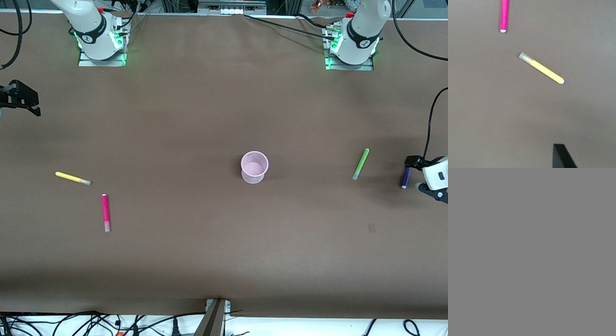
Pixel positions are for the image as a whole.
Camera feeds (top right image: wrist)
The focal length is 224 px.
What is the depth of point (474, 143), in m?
0.617
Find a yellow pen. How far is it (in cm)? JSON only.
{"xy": [542, 69], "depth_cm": 57.1}
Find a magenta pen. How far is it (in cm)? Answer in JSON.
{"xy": [504, 5], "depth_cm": 54.5}
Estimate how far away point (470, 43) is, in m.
0.573
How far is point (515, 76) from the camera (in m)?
0.582
